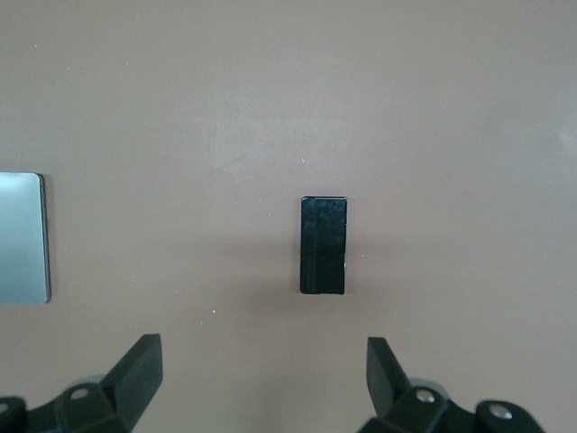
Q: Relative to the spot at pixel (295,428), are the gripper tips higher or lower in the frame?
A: The gripper tips are higher in the frame.
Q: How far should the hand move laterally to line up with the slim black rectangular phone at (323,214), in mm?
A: 65 millimeters right, roughly.
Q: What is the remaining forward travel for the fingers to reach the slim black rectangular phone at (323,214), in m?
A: 0.387 meters or so.
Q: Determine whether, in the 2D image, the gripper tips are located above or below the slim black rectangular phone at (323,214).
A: In the 2D image, the gripper tips are below the slim black rectangular phone at (323,214).
